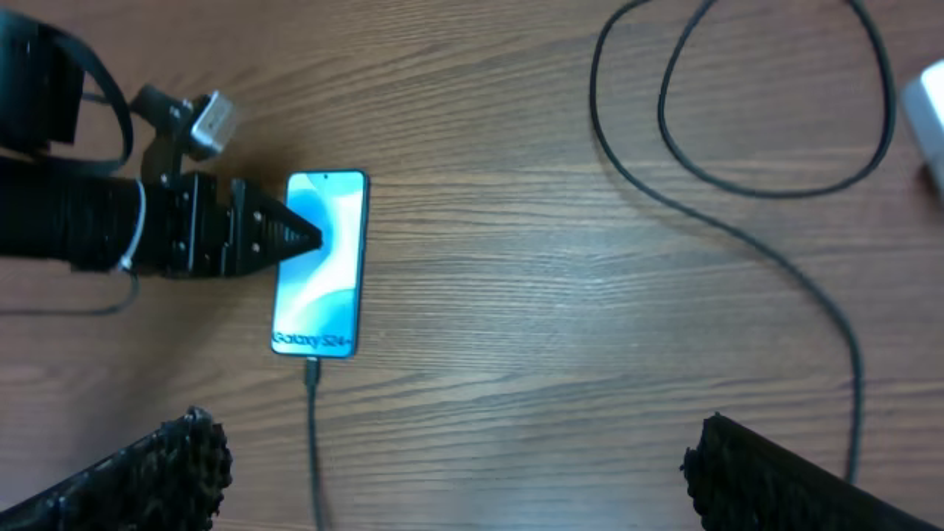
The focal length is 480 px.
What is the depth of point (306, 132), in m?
0.43
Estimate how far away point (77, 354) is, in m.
0.44
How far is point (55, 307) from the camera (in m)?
0.46
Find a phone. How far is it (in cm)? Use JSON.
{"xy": [316, 319], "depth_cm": 40.2}
